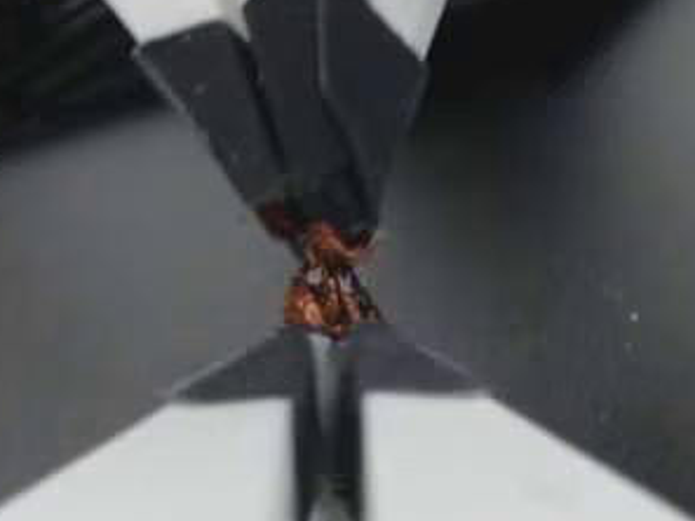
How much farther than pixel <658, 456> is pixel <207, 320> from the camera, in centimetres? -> ~9.0 centimeters
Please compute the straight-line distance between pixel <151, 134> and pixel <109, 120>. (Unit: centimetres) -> ~2.5 centimeters
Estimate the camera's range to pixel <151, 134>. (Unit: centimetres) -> ~57.4 centimeters
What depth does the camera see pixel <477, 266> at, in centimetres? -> ~47.2 centimeters
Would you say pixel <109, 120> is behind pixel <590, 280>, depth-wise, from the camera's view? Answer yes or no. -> yes
